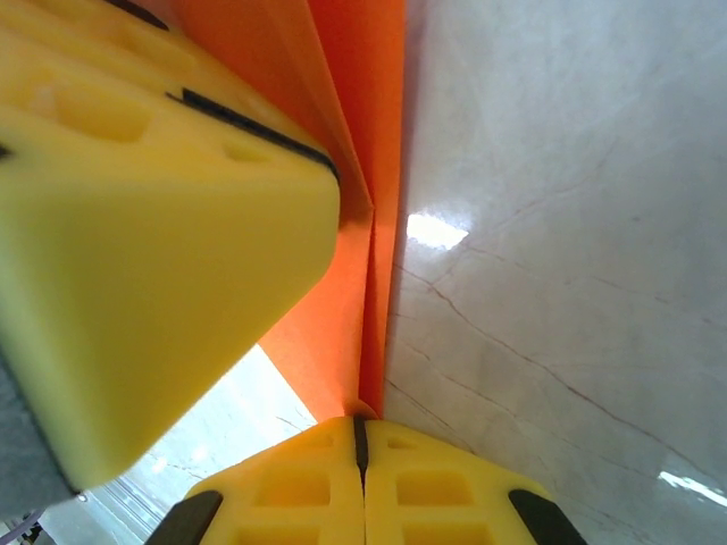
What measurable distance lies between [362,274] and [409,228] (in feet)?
0.04

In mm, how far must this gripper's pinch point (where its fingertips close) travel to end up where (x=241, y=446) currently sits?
57

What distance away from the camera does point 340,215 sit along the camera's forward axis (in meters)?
0.07

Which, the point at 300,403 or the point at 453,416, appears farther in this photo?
the point at 300,403

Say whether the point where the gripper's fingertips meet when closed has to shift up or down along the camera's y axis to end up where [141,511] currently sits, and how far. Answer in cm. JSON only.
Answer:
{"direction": "down", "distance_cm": 10.4}

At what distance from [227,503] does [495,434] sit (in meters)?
0.04

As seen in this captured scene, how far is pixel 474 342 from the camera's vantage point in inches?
2.62

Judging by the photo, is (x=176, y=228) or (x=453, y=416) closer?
(x=176, y=228)

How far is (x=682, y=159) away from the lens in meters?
0.04

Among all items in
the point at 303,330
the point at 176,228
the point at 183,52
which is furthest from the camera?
the point at 303,330

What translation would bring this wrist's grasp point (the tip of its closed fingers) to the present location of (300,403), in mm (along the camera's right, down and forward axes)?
(-15, -5, 10)

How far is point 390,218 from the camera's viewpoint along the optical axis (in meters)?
0.06

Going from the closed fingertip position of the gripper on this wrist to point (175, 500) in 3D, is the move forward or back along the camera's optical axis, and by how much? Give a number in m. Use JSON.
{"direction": "forward", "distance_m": 0.113}

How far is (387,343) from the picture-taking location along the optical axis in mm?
77

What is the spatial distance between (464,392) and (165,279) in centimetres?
5.2

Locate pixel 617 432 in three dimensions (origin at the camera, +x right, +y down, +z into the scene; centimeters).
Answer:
(3.5, 2.1, 6.0)

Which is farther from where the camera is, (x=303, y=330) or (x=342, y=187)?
(x=303, y=330)

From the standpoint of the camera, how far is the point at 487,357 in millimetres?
66

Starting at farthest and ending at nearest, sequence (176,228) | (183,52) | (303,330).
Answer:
(303,330) → (183,52) → (176,228)

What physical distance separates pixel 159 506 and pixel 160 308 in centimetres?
24.3

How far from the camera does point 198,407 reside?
0.453ft

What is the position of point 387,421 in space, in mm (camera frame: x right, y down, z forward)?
(6, 29, 86)

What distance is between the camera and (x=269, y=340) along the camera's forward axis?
9.3cm

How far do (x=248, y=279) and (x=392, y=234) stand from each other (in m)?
0.03

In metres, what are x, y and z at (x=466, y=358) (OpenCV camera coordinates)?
(0.017, 0.013, 0.069)

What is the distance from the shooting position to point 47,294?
3.0 cm

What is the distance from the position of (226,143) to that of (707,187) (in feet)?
0.15
